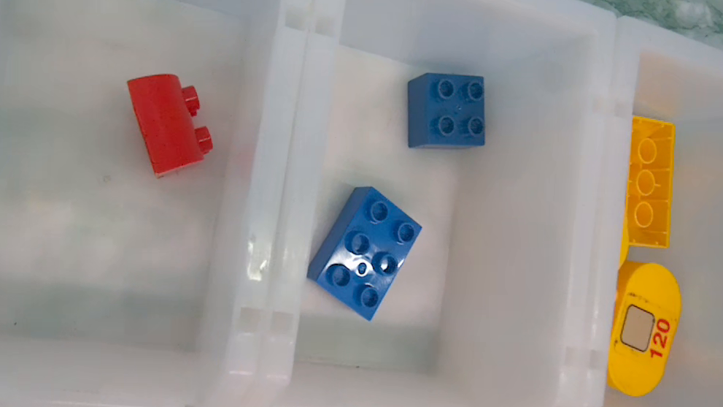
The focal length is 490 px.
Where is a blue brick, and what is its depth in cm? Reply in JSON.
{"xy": [446, 120], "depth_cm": 23.2}
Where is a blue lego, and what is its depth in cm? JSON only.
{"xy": [363, 250], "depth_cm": 21.7}
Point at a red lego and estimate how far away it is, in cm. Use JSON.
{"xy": [164, 104], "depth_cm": 17.6}
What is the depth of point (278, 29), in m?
0.153
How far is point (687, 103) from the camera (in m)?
0.240
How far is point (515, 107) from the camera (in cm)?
22.0
